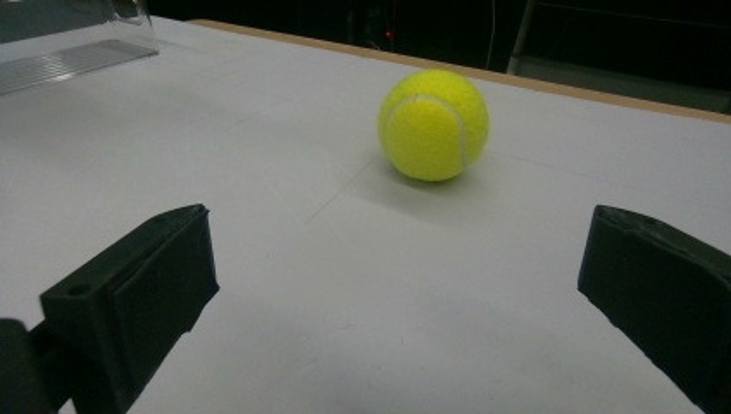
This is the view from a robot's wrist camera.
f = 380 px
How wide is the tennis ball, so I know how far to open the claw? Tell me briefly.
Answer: The tennis ball: about 6.3 cm.
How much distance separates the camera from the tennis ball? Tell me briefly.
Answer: Maybe 20.1 cm.
